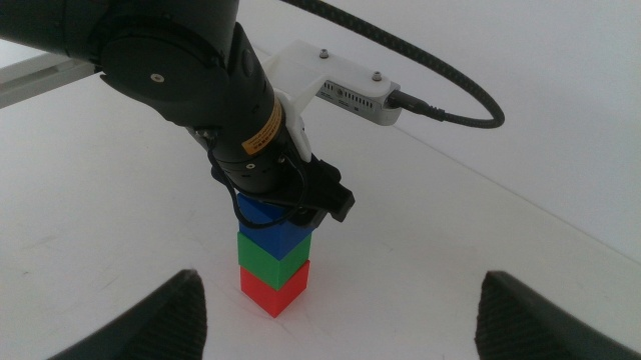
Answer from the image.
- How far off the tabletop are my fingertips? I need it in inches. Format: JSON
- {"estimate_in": 13.4}
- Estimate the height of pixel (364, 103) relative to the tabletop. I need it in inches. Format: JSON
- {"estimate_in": 10.6}
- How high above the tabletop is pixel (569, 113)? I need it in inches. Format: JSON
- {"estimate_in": 5.5}
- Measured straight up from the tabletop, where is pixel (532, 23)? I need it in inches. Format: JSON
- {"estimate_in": 8.7}
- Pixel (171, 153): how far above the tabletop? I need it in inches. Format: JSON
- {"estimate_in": 0.0}
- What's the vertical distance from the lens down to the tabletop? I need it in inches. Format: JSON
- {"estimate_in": 17.5}
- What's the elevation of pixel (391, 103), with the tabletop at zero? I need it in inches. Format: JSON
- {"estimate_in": 10.7}
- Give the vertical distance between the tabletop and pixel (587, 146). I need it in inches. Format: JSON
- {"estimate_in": 4.4}
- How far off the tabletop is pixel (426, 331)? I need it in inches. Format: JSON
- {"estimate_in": 0.0}
